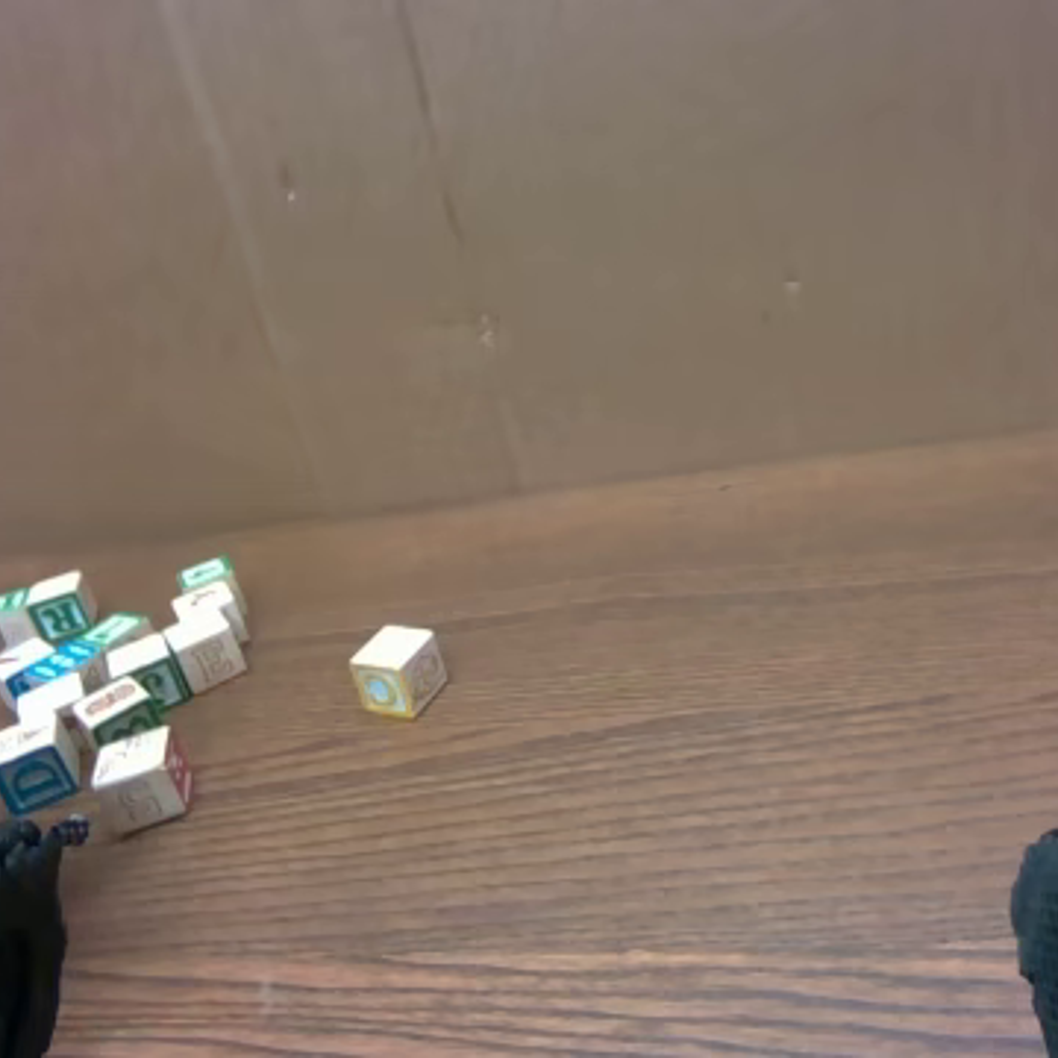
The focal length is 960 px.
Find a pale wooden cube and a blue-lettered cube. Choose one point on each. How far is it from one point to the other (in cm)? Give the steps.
Pale wooden cube: at (398, 665), depth ≈ 43.3 cm
Blue-lettered cube: at (30, 747), depth ≈ 43.2 cm
Gap across the image ≈ 17.2 cm
Depth gap = 43.3 - 43.2 = 0.1 cm
Total distance = √(gap across the image² + depth gap²) = √(17.2² + 0.1²) = 17.2 cm
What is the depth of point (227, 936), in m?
0.34
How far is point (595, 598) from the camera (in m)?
0.51
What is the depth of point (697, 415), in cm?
61.2
